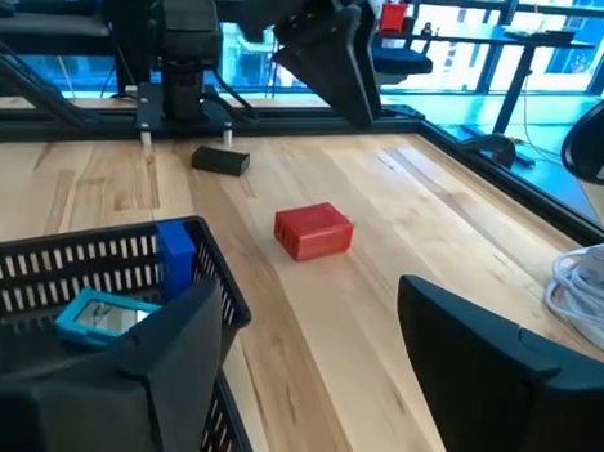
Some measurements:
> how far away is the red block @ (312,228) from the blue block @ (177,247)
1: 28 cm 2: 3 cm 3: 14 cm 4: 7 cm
3
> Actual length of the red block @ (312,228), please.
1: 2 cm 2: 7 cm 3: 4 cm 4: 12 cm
2
